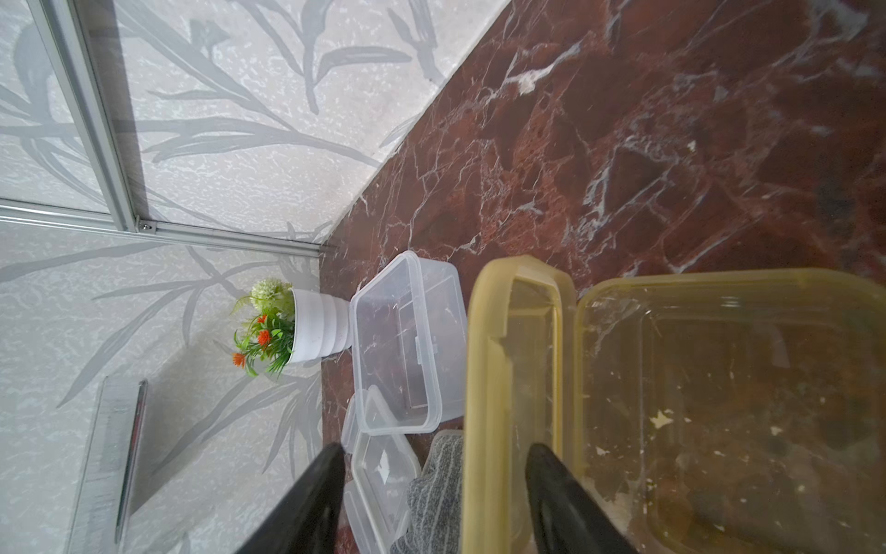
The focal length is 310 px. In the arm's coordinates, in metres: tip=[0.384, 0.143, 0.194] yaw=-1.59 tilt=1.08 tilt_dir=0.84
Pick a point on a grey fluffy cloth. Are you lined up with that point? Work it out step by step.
Grey fluffy cloth: pixel (435, 491)
Going straight down, the gripper lands at: (464, 448)
Error right in the image: about -0.172 m
Error up in the image: about -0.103 m
Image right, in the arm's axes = (cos(yaw), sin(yaw)) = (cos(-1.59), sin(-1.59)) = (-0.019, -1.000)
Image up, in the arm's axes = (-sin(yaw), cos(yaw)) = (1.000, -0.019)
Move = error right * image right + error up * image up = -0.172 * (-0.019, -1.000) + (-0.103) * (1.000, -0.019) = (-0.100, 0.174) m
Target = tip + move = (0.384, 0.143) + (-0.100, 0.174) = (0.284, 0.317) m
Length of the move = sqrt((-0.100)^2 + 0.174^2) = 0.201 m
Lined up (within 0.02 m)? 0.201 >= 0.02, so no
